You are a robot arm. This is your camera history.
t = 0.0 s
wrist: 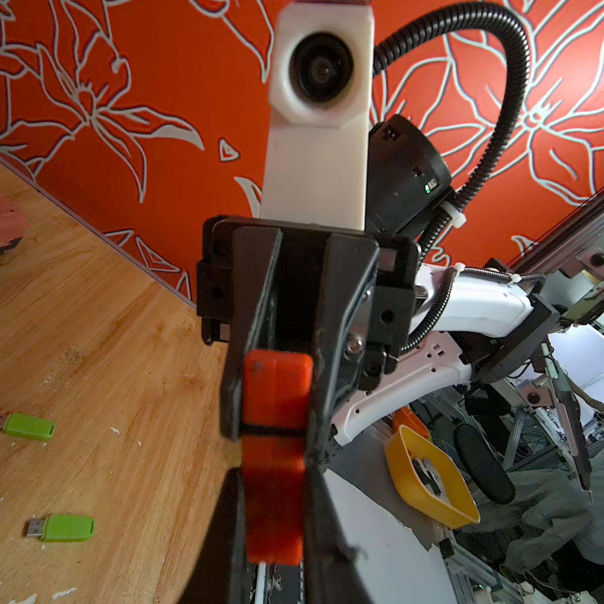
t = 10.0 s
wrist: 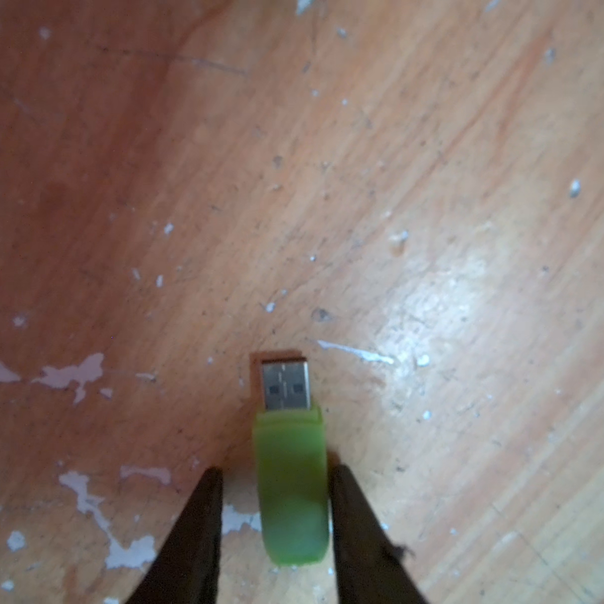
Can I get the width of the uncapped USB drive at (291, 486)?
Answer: 18 mm
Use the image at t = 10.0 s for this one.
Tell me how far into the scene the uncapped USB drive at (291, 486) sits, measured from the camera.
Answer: 85 mm
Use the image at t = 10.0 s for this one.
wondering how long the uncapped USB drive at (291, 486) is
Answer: 52 mm
